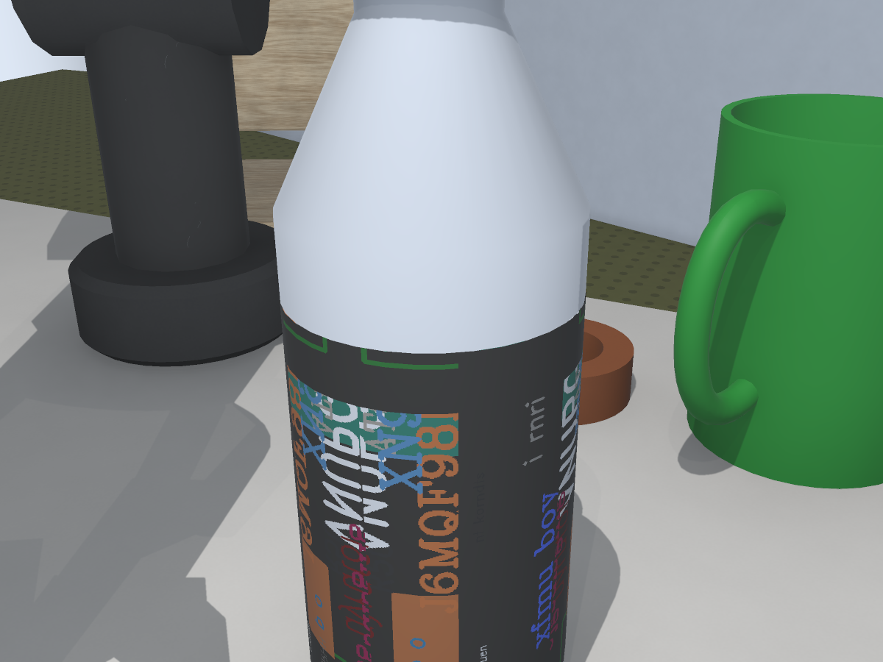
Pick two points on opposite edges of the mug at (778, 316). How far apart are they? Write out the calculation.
Actual span ≈ 13.0 cm
Edges: (778, 95), (778, 480)
Span in pixels = 480 − 95 = 385 px
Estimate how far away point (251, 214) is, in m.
1.578
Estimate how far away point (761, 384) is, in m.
0.298
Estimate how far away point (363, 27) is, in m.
0.158
